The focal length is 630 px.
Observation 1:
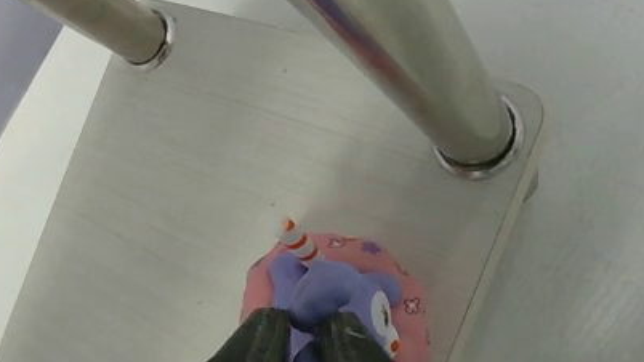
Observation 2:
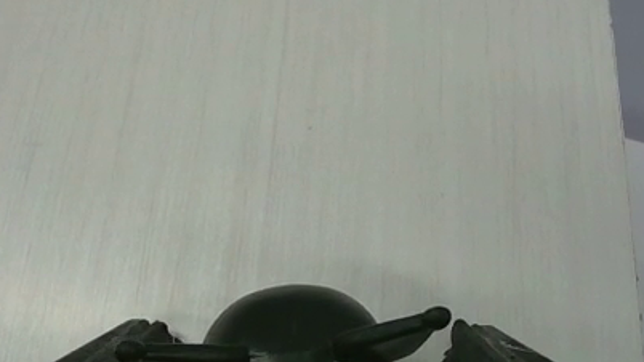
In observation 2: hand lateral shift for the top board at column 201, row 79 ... left: 27mm
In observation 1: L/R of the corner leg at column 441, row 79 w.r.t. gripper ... right
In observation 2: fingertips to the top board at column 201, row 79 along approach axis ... 62mm
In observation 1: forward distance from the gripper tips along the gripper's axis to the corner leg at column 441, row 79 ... 41mm
